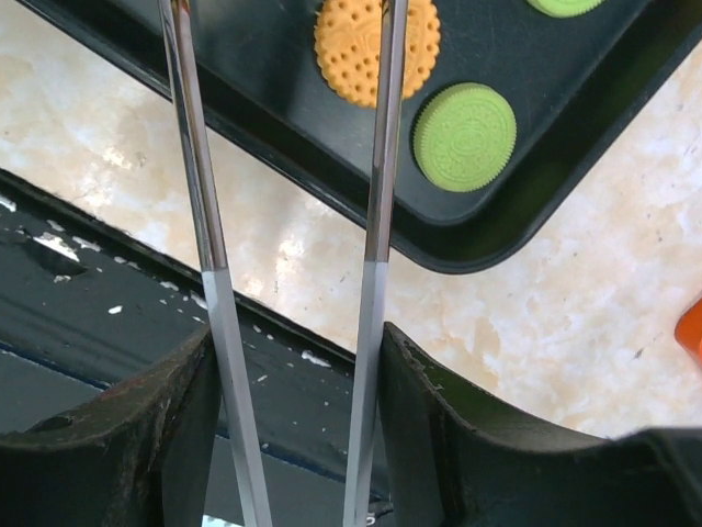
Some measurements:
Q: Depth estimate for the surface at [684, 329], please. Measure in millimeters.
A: 294
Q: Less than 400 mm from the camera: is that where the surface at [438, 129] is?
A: yes
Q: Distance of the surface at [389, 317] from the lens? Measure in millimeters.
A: 244
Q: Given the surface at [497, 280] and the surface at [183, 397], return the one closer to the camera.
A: surface at [183, 397]
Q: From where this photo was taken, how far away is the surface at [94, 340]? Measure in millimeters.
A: 206
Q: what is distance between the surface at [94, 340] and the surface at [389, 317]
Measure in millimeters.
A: 141
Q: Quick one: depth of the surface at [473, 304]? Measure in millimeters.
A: 254
